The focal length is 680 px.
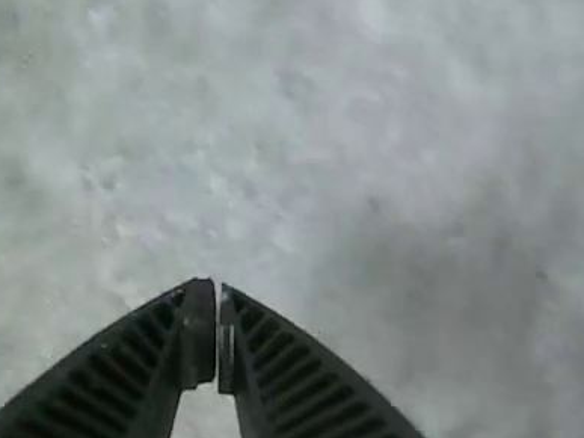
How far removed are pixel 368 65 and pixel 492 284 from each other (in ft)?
0.274

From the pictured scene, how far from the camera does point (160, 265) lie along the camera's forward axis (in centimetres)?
20.7

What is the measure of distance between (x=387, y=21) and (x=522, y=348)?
118 millimetres

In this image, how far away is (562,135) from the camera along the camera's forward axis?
22.1cm

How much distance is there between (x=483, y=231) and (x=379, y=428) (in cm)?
14.0

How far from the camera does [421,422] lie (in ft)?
0.772

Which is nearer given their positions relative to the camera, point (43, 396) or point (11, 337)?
point (43, 396)

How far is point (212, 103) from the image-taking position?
199mm

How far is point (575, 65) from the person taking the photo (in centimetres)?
21.7

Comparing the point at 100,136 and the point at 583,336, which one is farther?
the point at 583,336

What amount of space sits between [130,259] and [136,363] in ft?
0.331

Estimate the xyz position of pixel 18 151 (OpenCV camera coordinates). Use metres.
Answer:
(-0.079, -0.019, 0.192)

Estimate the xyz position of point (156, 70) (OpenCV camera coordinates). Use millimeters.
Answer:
(-39, -43, 194)

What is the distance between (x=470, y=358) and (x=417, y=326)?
0.073 feet

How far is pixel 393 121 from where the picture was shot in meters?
0.210

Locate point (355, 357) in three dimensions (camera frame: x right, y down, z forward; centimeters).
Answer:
(2.1, 4.5, 22.6)

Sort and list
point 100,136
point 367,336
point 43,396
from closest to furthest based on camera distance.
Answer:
point 43,396 → point 100,136 → point 367,336

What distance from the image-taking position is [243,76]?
0.199m

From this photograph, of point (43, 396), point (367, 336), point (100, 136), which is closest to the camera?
point (43, 396)

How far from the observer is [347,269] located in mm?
218

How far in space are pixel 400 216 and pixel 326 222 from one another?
2.4cm

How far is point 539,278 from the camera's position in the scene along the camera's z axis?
23.2 cm
